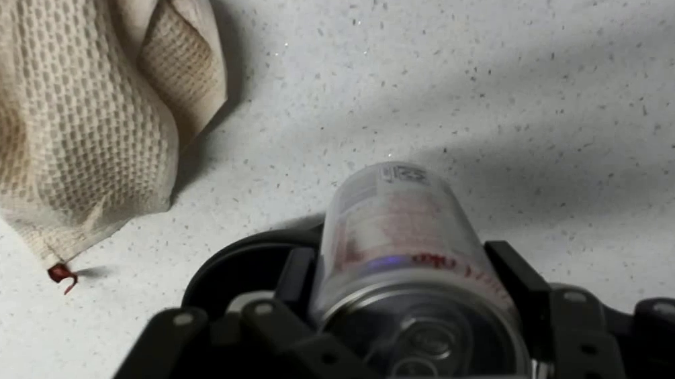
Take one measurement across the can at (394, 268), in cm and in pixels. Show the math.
Physical span ≈ 4.9 cm
Edges: (316, 268), (493, 268)
Apparent span = 493 - 316 = 177 px
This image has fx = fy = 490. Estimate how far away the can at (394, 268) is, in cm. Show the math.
Distance = focal length * physical span / apparent span = 490 * 4.9 / 177 = 13.6 cm
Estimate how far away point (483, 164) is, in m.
0.27
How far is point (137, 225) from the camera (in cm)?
31.7
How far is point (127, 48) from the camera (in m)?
0.23
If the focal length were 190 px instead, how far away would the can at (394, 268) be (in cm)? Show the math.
Distance = focal length * physical span / apparent span = 190 * 4.9 / 177 = 5.3 cm
